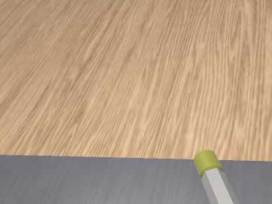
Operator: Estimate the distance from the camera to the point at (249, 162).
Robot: The distance from the camera to the point at (249, 162) is 0.14 meters.
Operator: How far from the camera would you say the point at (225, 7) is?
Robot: From the look of it, the point at (225, 7) is 1.83 meters from the camera.
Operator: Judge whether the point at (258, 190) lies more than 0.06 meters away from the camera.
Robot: Yes.
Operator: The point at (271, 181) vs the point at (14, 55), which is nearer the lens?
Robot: Of the point at (271, 181) and the point at (14, 55), the camera is closer to the point at (271, 181).
